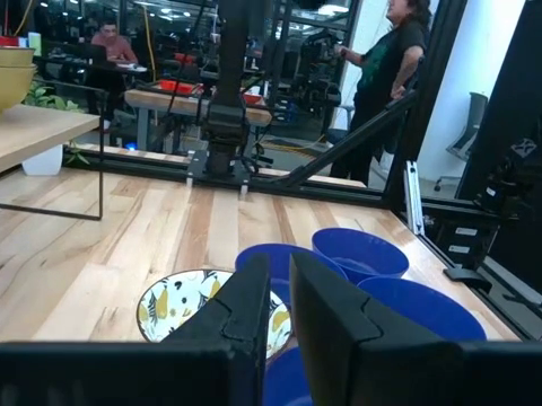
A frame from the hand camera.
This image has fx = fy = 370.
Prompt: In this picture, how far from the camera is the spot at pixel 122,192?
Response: The depth is 64.4 centimeters.

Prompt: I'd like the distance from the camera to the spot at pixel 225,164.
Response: I'd say 73.4 centimeters.

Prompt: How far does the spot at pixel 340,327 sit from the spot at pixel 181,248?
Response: ~45.1 centimeters

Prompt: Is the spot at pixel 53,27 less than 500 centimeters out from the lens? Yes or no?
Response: Yes

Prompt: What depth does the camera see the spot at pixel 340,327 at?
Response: Around 6.6 centimeters.

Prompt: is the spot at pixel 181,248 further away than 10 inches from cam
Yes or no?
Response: Yes

